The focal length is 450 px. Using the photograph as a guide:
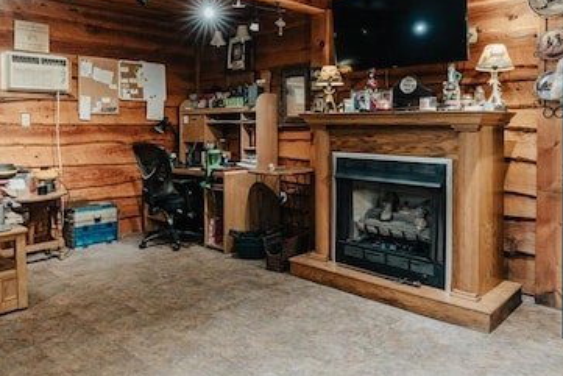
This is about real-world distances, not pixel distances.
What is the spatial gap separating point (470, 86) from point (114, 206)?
12.1ft

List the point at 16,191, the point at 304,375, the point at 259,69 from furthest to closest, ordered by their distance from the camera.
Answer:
the point at 259,69
the point at 16,191
the point at 304,375

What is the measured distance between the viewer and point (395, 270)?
3371 millimetres

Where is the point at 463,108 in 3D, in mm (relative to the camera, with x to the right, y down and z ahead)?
(1254, -557, 3092)

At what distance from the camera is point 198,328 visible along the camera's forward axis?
288 cm

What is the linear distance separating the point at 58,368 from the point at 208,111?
10.5ft

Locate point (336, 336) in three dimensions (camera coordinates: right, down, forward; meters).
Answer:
(0.32, 0.87, 2.81)

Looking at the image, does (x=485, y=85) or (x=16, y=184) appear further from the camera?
(x=16, y=184)

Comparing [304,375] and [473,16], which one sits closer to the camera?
[304,375]

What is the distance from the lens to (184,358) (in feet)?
8.29

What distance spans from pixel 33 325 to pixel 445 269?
269cm

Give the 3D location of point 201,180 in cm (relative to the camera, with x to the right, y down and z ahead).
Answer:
(-88, -10, 499)

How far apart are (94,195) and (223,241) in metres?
1.61

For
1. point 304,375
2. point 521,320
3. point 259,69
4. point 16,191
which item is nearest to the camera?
point 304,375

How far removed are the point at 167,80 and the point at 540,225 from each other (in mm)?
4247

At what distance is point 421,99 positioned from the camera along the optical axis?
3300mm

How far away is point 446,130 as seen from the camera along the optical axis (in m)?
3.04

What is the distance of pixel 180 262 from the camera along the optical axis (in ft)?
13.8

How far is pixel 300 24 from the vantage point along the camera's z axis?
460 cm

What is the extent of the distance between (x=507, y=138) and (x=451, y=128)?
2.20ft

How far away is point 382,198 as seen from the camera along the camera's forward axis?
3736 mm

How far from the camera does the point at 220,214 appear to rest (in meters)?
4.76

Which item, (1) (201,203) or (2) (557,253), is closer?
(2) (557,253)
